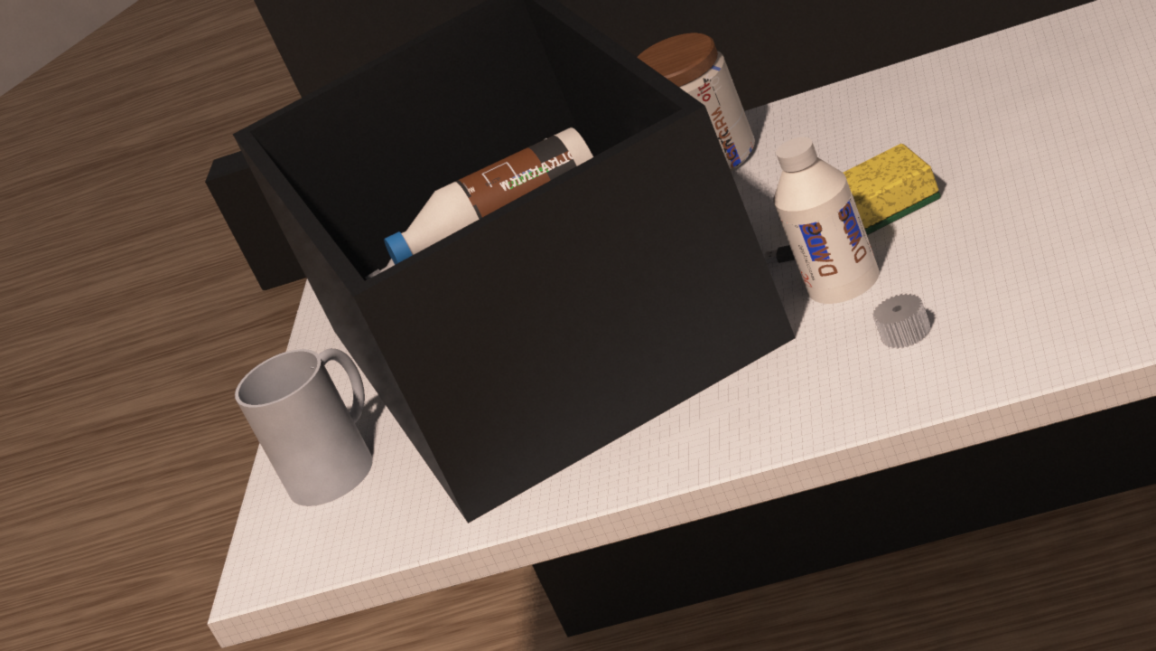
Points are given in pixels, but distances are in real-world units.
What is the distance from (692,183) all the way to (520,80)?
1.271 feet

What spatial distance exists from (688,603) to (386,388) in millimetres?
999

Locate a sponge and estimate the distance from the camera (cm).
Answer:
[890, 186], 184.9 cm

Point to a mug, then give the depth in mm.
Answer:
[307,424], 1792 mm

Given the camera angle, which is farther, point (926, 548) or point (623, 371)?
point (926, 548)

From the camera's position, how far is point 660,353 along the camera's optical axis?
173.3 cm

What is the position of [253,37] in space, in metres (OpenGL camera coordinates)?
(-0.720, 0.638, -4.921)

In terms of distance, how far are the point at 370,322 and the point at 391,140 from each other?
40.7 cm

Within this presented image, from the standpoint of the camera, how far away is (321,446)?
1805 mm

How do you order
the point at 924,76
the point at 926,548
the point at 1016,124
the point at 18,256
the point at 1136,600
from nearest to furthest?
the point at 1016,124, the point at 924,76, the point at 1136,600, the point at 926,548, the point at 18,256

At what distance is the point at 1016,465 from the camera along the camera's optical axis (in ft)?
8.44

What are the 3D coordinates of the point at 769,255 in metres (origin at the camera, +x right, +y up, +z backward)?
(0.162, 0.059, -1.880)

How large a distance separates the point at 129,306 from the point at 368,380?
6.987 feet

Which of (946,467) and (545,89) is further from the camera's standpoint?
(946,467)

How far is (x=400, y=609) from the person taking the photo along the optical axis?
9.594ft

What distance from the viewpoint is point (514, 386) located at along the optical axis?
1697 mm

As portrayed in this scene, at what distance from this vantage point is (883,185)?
1.85 meters

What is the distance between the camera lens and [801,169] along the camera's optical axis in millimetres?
1745

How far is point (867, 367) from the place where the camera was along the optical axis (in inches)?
67.01
